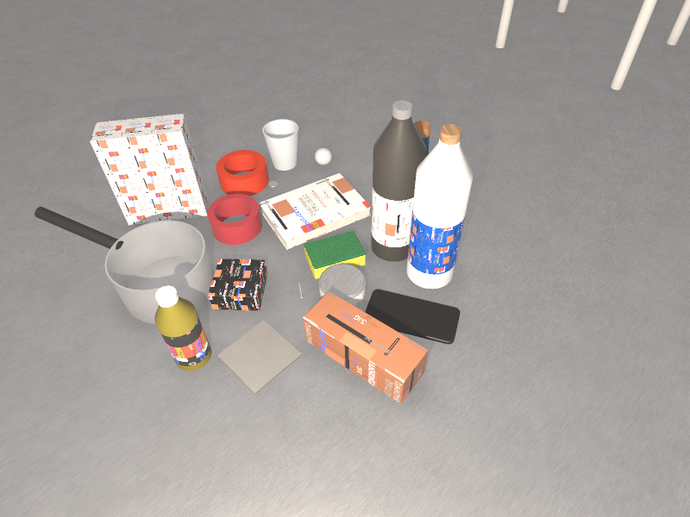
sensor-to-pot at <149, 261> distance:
0.979 metres.
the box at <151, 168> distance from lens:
0.974 metres.
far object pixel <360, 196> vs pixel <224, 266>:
Pixel <360, 196>.
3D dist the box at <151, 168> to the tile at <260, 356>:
0.433 metres.
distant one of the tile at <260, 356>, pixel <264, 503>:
The tile at <260, 356>.
